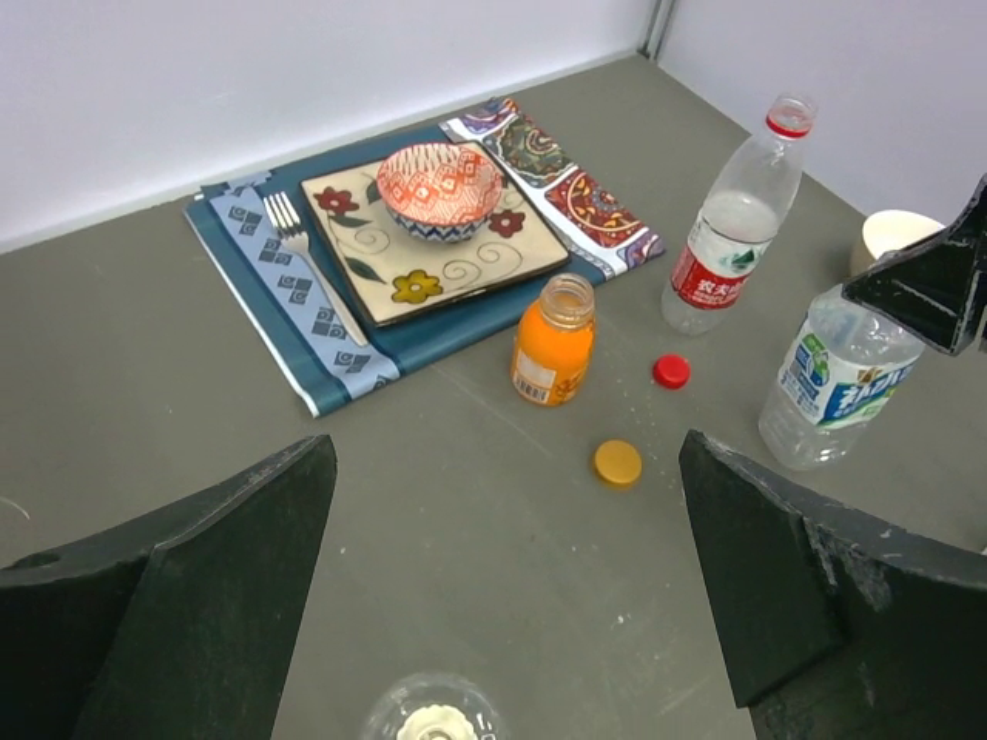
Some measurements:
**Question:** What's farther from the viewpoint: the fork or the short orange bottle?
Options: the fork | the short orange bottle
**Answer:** the fork

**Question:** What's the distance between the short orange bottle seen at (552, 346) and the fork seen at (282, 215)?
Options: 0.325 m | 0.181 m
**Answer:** 0.325 m

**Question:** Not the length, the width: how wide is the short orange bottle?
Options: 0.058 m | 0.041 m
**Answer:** 0.058 m

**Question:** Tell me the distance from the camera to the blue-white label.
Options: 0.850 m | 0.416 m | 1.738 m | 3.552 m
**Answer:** 0.416 m

